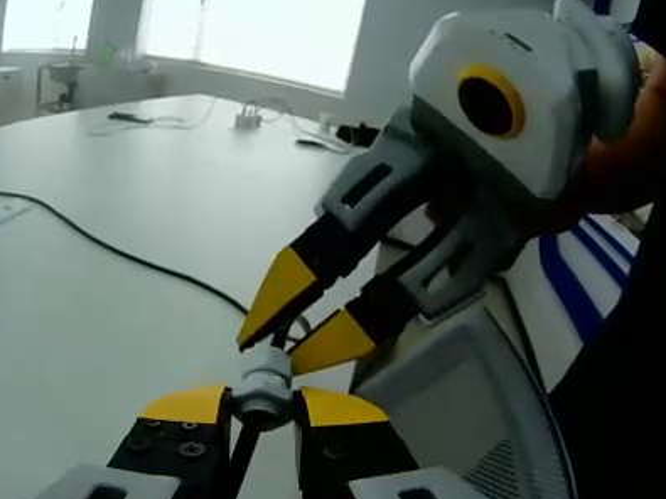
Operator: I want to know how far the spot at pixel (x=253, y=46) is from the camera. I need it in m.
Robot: 2.333 m
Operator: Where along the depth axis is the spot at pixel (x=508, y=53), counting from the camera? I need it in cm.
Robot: 9.0 cm
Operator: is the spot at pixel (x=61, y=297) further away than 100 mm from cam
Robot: Yes
